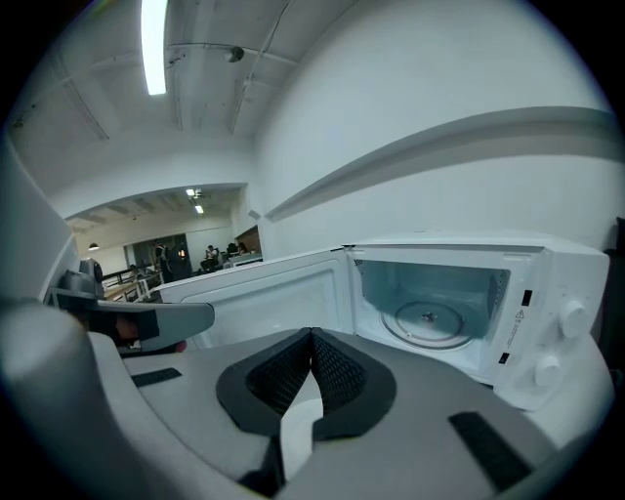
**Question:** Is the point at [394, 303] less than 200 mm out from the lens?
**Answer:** no

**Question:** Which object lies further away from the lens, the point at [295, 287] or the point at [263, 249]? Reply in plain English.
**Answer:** The point at [263, 249], by depth.

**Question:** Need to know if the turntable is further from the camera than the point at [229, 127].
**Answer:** no

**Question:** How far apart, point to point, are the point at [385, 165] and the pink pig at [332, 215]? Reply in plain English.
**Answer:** This photo doesn't show any pink pig.

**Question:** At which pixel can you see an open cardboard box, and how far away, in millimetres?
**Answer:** This image doesn't seem to have an open cardboard box in it.

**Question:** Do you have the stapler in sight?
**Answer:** no

